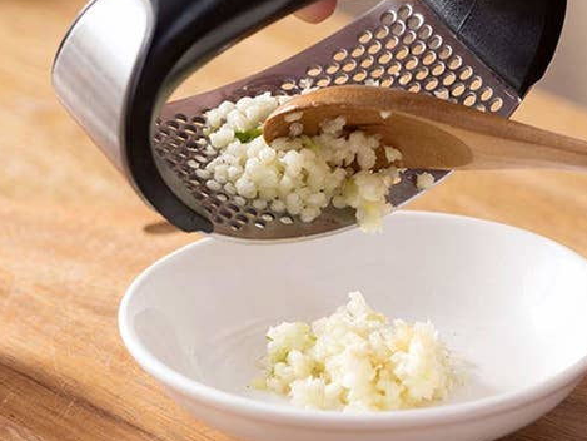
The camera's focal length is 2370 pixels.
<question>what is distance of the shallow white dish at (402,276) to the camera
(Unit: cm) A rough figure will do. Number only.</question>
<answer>58</answer>
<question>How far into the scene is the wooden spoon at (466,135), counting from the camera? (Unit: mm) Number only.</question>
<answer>515</answer>
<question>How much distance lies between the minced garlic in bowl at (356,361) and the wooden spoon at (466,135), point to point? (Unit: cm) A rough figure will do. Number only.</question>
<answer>5</answer>
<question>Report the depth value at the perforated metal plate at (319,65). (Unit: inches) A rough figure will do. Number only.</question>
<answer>22</answer>
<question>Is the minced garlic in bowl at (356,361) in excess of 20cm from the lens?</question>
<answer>yes</answer>
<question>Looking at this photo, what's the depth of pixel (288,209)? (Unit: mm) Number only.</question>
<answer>522</answer>
